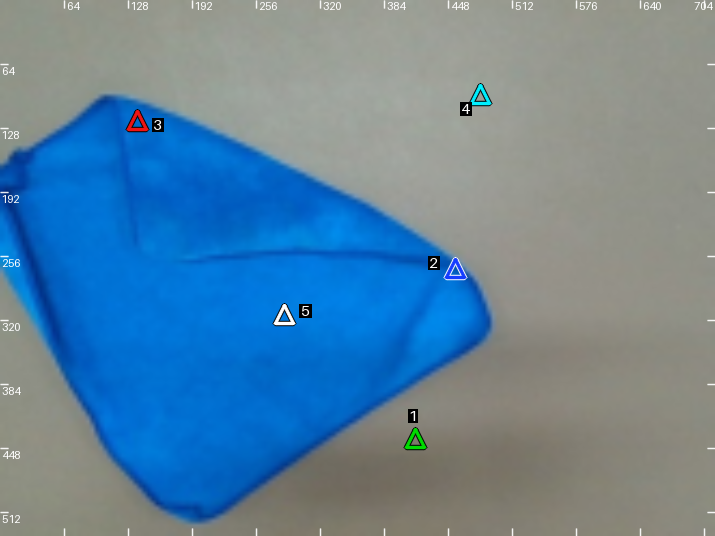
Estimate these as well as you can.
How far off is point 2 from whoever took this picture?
Roughly 54 centimetres
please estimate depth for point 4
Roughly 53 centimetres
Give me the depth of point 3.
Roughly 53 centimetres
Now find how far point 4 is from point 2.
Roughly 12 centimetres
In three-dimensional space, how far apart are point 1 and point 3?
Roughly 30 centimetres
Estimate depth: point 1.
Roughly 55 centimetres
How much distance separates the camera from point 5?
Roughly 54 centimetres
